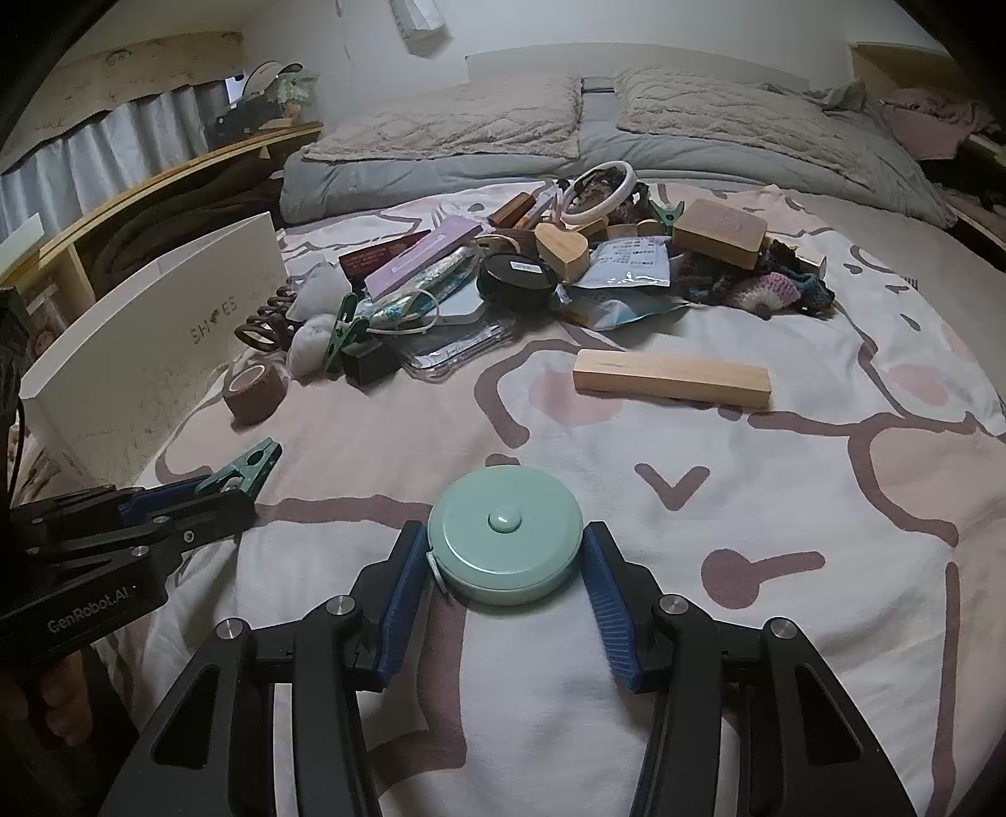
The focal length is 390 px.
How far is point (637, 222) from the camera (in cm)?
27.6
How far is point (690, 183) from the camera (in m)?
0.616
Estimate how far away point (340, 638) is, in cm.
6.7
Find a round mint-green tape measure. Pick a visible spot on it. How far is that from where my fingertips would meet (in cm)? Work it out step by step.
Where the fingertips would meet: pixel (509, 539), depth ≈ 12.9 cm
Round mint-green tape measure: pixel (504, 526), depth ≈ 11.4 cm
Ahead = object depth - fingertip depth = 11.4 - 12.9 = -1.5 cm
Right of the fingertips ≈ -0.2 cm
Down from the fingertips ≈ -0.8 cm
Distance = √(ahead² + right² + down²) = √((-1.5)² + (-0.2)² + (-0.8)²) = 1.7 cm
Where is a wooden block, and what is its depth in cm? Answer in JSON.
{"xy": [620, 372], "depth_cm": 17.3}
